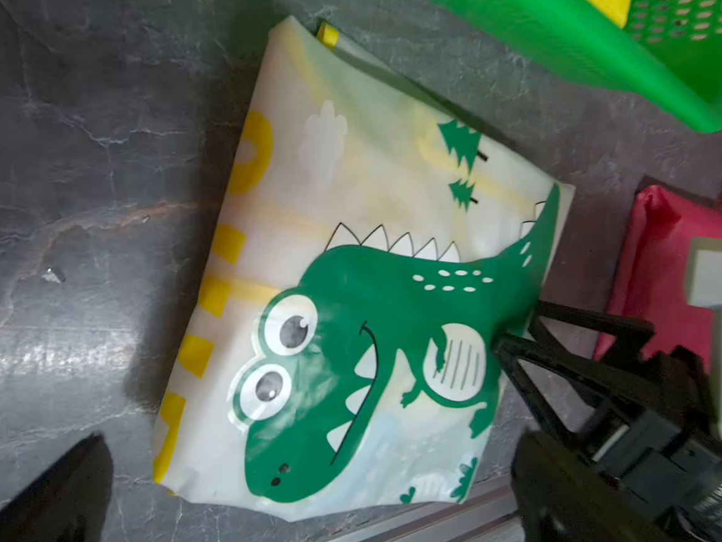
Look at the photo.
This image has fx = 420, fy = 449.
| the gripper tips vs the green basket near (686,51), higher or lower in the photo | Lower. |
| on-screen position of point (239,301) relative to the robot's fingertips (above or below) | Above. |
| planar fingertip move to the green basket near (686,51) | Right 0.262 m, up 0.052 m. |
